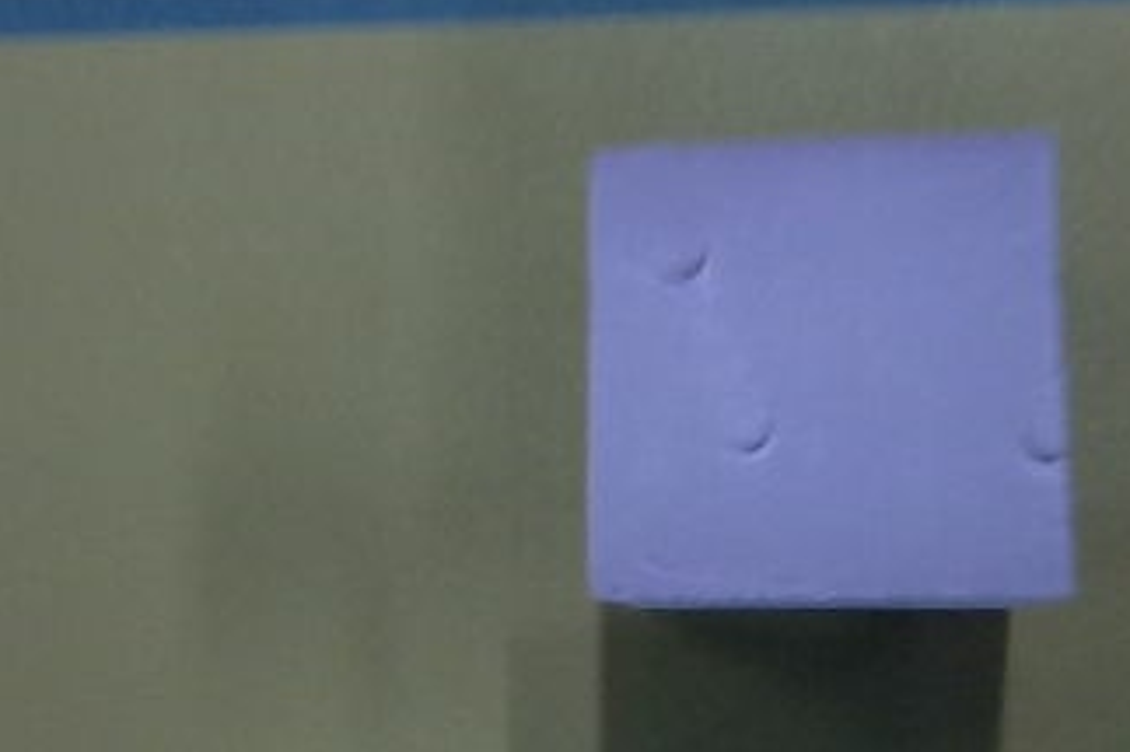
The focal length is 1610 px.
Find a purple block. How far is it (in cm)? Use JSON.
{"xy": [823, 320], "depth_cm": 21.3}
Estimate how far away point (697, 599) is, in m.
0.210
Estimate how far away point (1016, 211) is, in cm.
21.1
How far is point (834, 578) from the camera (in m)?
0.207
